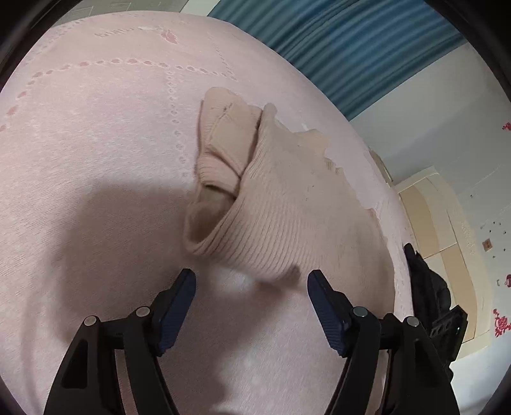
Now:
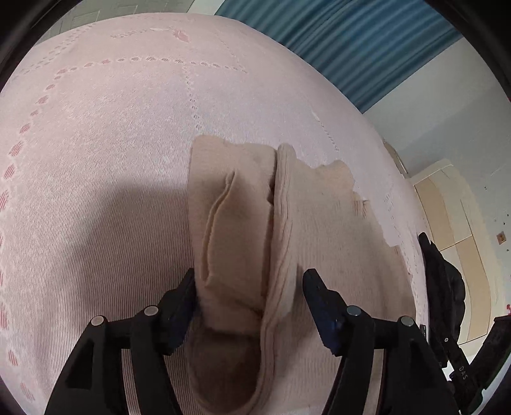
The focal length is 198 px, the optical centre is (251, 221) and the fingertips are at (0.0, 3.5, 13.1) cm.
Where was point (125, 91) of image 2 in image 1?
[99, 100]
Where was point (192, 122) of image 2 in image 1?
[172, 138]
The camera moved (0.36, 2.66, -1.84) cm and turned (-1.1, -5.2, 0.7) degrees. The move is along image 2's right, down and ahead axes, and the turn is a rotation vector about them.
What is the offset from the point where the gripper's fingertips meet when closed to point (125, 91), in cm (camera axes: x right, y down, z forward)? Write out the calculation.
Match in image 1: (99, 100)
Lens distortion: too large to triangulate
Depth ≈ 14.6 cm
Right of the camera ≈ -13.7 cm
Down from the camera ≈ -14.2 cm
From the fingertips = (right, down, depth) - fingertips = (-13.7, -14.2, 14.6) - (0.0, 3.5, 13.1) = (-13.7, -17.7, 1.5) cm
Between the fingers? no
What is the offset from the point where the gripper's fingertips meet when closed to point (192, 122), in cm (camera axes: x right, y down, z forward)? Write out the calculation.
Match in image 1: (172, 138)
Lens distortion: too large to triangulate
Depth ≈ 17.9 cm
Right of the camera ≈ -6.1 cm
Down from the camera ≈ -10.3 cm
From the fingertips = (right, down, depth) - fingertips = (-6.1, -10.3, 17.9) - (0.0, 3.5, 13.1) = (-6.1, -13.8, 4.8) cm
Between the fingers? no
